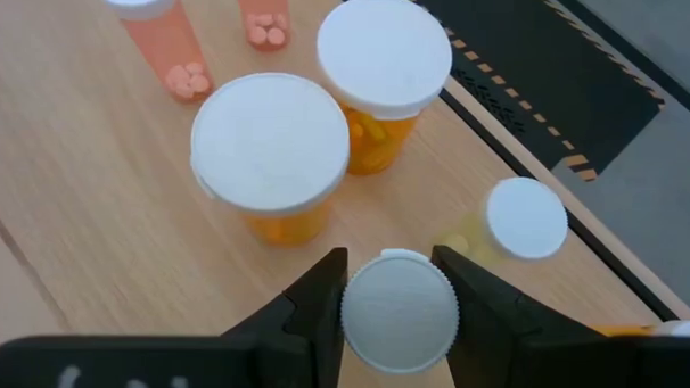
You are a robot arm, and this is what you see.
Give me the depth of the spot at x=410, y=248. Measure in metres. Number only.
0.17
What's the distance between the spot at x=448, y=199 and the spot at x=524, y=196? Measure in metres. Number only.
0.06
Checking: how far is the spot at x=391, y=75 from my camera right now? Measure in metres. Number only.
0.12
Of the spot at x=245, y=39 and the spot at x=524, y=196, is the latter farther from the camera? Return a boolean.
false
